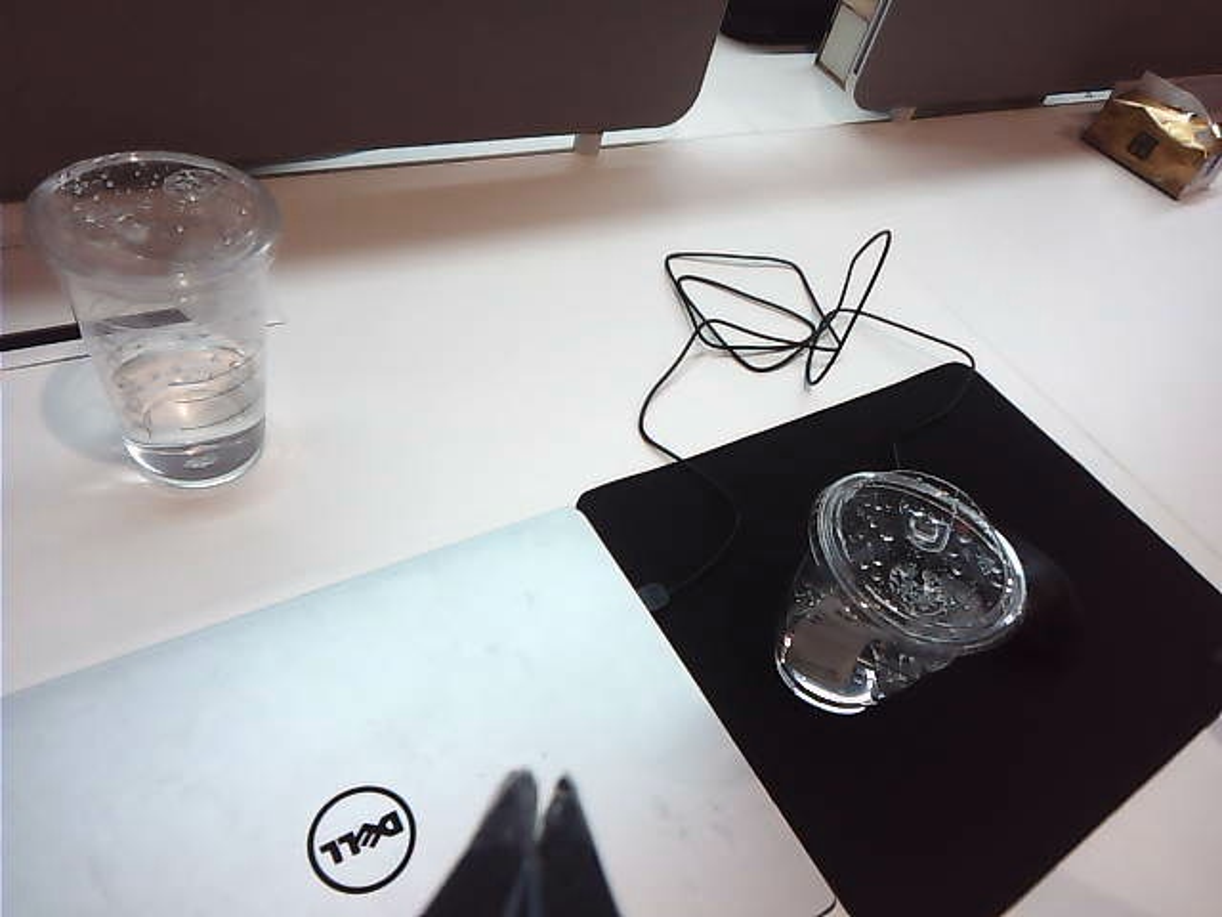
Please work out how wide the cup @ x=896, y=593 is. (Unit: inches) 4.4 in
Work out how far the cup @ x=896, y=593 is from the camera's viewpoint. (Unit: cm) 37.0 cm
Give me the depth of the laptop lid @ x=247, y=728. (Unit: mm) 358 mm
